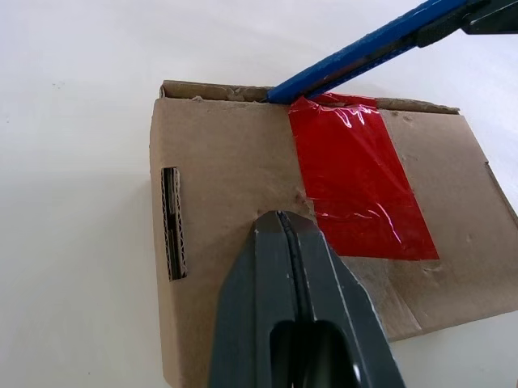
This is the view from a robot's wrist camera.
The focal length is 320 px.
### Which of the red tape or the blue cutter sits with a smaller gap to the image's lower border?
the red tape

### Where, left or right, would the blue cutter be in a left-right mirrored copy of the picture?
left

